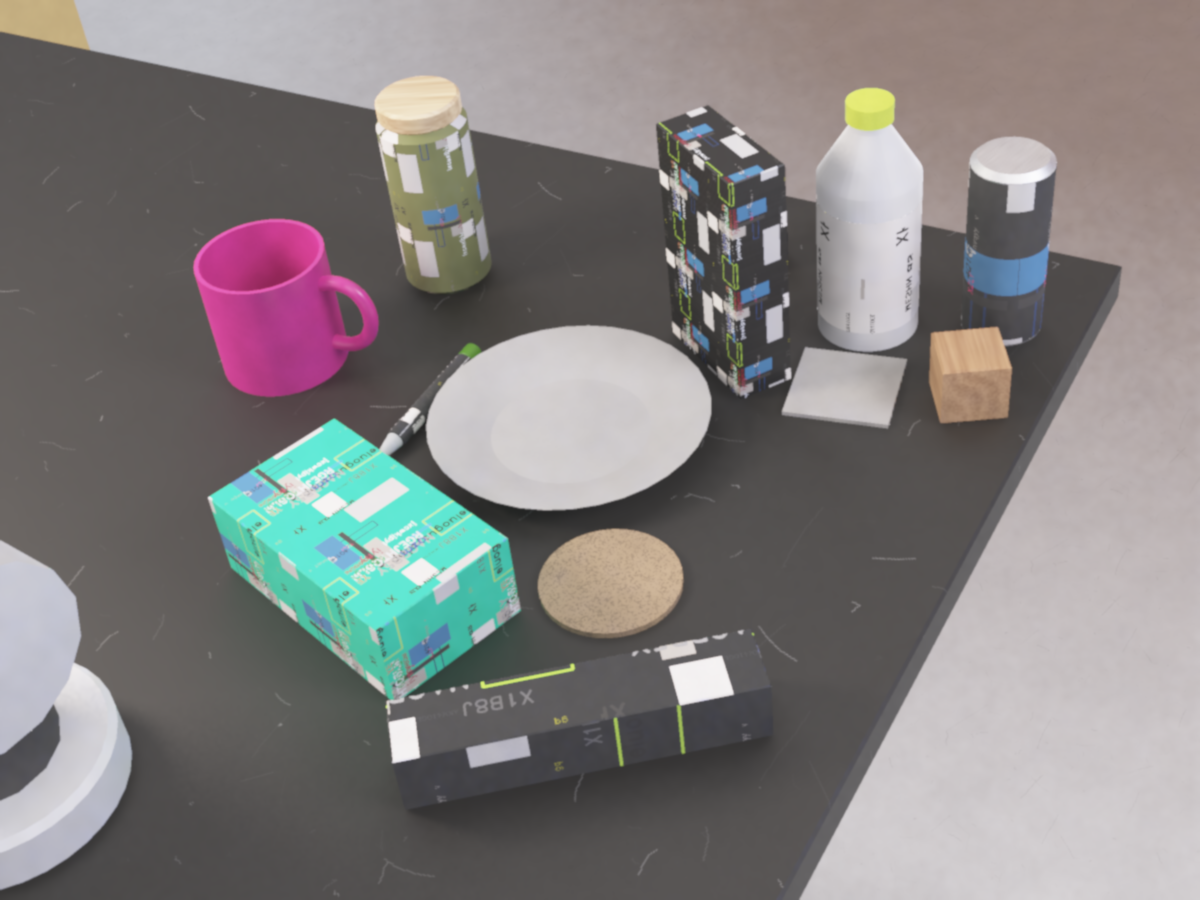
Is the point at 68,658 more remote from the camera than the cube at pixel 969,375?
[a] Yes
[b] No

[b] No

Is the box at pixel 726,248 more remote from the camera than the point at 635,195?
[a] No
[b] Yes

[a] No

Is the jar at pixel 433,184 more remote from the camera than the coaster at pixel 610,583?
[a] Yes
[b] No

[a] Yes

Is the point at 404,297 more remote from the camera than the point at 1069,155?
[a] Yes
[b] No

[b] No

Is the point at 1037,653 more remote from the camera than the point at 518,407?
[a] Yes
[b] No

[a] Yes

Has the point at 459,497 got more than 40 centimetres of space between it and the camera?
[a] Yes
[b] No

[a] Yes

